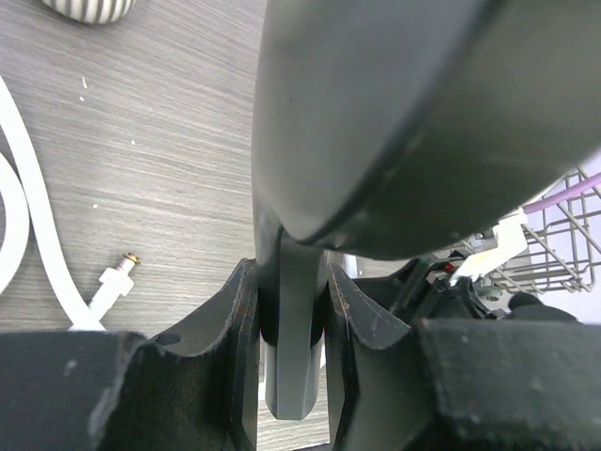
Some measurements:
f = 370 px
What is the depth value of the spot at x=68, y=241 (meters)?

0.296 m

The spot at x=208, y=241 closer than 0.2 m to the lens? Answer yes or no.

no

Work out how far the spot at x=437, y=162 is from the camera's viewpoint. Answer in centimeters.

5.4 cm

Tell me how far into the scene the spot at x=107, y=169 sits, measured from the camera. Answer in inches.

12.9 in

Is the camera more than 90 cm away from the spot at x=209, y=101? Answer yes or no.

no

